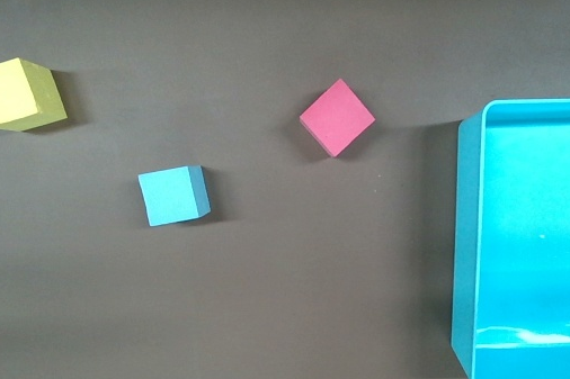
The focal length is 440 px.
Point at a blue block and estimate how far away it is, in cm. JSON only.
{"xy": [174, 192], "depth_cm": 48.0}
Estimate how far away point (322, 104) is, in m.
0.478
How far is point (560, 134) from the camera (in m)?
0.529
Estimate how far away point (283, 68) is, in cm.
52.2
